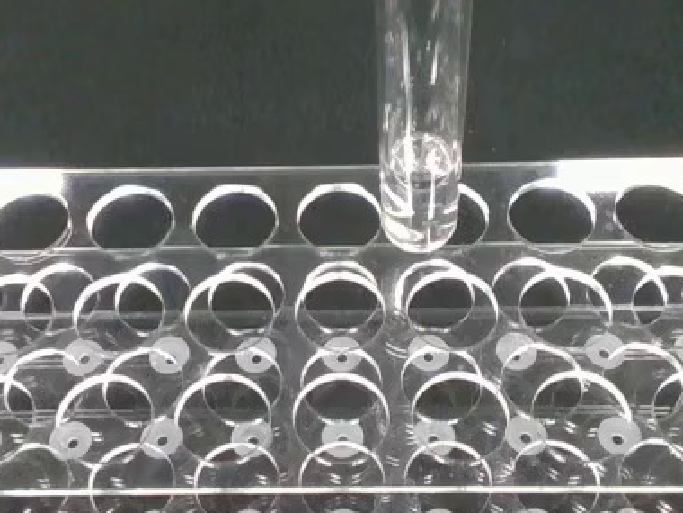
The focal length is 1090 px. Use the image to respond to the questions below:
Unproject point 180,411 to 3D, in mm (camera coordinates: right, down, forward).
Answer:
(-42, 41, 289)

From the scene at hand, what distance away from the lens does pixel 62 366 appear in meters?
0.302

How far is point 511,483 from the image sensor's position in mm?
282

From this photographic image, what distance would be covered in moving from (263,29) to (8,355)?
0.147 metres

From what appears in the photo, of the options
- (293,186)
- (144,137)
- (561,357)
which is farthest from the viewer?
(144,137)

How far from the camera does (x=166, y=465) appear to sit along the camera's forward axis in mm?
283

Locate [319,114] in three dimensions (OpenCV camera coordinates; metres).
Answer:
(-0.007, -0.047, 0.358)

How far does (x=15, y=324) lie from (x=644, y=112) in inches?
8.09

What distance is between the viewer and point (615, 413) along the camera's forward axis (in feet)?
0.965

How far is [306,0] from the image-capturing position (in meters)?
0.386

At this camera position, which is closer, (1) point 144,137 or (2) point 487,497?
(2) point 487,497

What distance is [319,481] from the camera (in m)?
0.275

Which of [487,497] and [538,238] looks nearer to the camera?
[487,497]

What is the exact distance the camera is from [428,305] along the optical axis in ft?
1.000

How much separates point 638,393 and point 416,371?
0.194 ft

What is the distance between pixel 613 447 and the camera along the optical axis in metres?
0.287

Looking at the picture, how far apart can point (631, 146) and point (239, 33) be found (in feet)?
0.449
